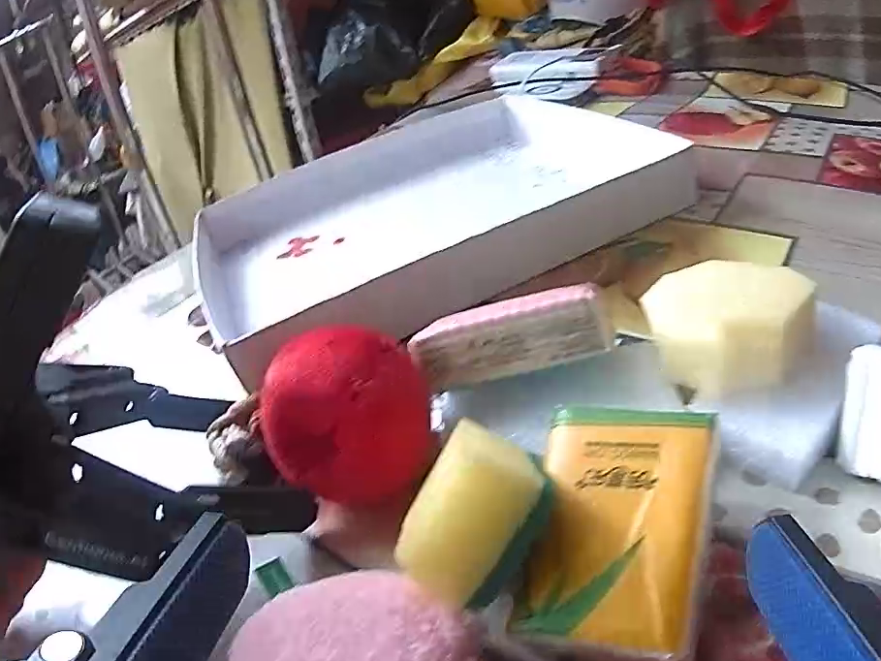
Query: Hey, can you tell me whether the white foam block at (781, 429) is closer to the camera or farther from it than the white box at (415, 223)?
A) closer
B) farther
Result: A
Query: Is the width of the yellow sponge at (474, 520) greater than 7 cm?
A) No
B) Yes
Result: A
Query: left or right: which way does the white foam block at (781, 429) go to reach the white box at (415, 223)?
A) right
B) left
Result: B
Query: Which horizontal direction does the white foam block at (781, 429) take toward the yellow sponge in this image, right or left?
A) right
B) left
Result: B
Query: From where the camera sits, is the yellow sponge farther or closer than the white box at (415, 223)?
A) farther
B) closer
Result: B
